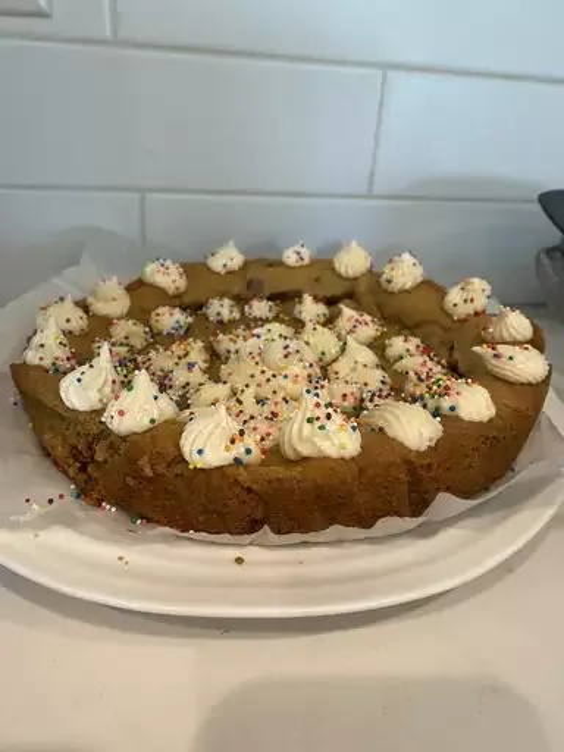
A ruler laid along the white frosting swirl at pixel x=406, y=425 would read about 0.03 m.
The white frosting swirl at pixel x=406, y=425 appears at a camera distance of 0.47 m.
Taking its longest dimension, the round cookie cake at pixel x=281, y=392 measures about 0.23 m.
Measured point to point, the white frosting swirl at pixel x=406, y=425 and the round cookie cake at pixel x=281, y=392 are 0.07 m apart.
